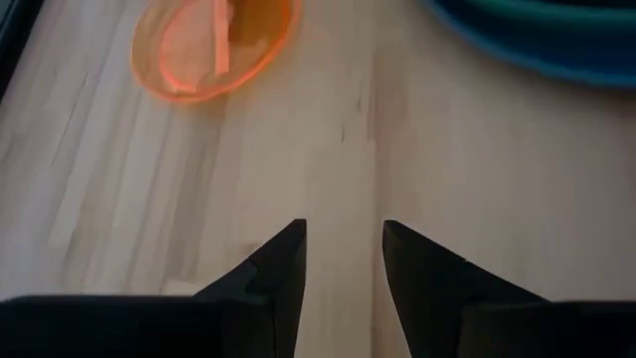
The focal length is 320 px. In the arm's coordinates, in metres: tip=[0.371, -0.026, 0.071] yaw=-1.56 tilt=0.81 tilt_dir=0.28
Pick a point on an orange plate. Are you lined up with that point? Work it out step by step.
Orange plate: at (206, 41)
Spot straight below the gripper: (377, 272)
Error right in the picture ~ -0.128 m
Error up in the picture ~ 0.196 m
Picture right, in the arm's axes = (cos(yaw), sin(yaw)) = (cos(-1.56), sin(-1.56)) = (0.011, -1.000)
Picture up, in the arm's axes = (-sin(yaw), cos(yaw)) = (1.000, 0.011)
Move = error right * picture right + error up * picture up = -0.128 * (0.011, -1.000) + 0.196 * (1.000, 0.011) = (0.195, 0.130) m
New position = tip + move = (0.371, -0.026) + (0.195, 0.130) = (0.566, 0.104) m
Distance to move = sqrt(0.195**2 + 0.130**2) = 0.234 m
Lined up (within 0.02 m)? 0.234 >= 0.02, so no
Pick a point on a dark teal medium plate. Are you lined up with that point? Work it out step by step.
Dark teal medium plate: at (583, 56)
Spot straight below the gripper: (377, 272)
Error right in the picture ~ 0.114 m
Error up in the picture ~ 0.094 m
Picture right, in the arm's axes = (cos(yaw), sin(yaw)) = (cos(-1.56), sin(-1.56)) = (0.011, -1.000)
Picture up, in the arm's axes = (-sin(yaw), cos(yaw)) = (1.000, 0.011)
Move = error right * picture right + error up * picture up = 0.114 * (0.011, -1.000) + 0.094 * (1.000, 0.011) = (0.095, -0.113) m
New position = tip + move = (0.371, -0.026) + (0.095, -0.113) = (0.466, -0.139) m
Distance to move = sqrt(0.095**2 + (-0.113)**2) = 0.148 m
Lined up (within 0.02 m)? 0.148 >= 0.02, so no
